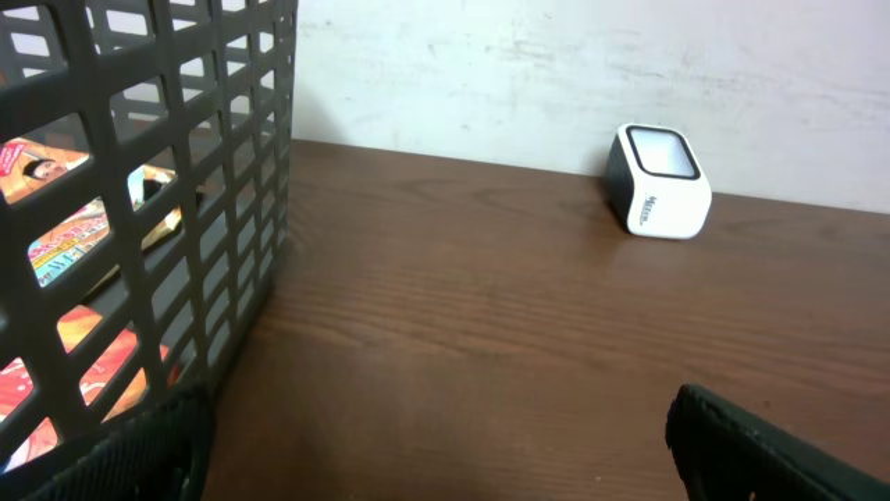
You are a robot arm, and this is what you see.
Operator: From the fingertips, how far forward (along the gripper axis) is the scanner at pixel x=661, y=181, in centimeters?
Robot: roughly 37.7 centimeters
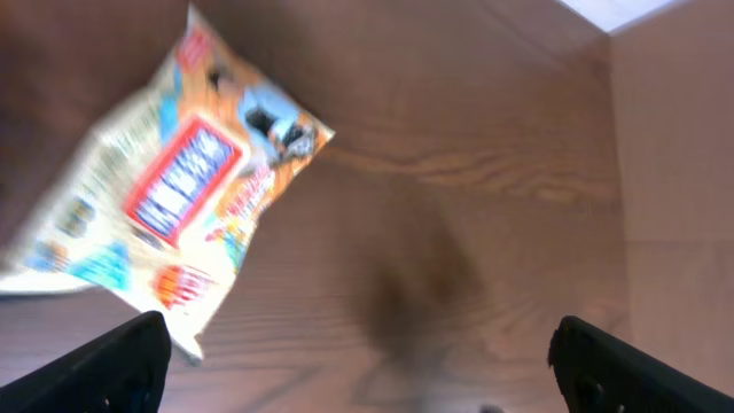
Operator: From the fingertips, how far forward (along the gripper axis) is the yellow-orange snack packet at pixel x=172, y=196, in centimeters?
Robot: roughly 15.4 centimeters
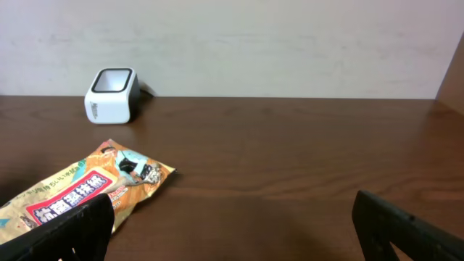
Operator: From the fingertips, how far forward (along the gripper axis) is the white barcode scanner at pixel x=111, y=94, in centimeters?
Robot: roughly 37.0 centimeters
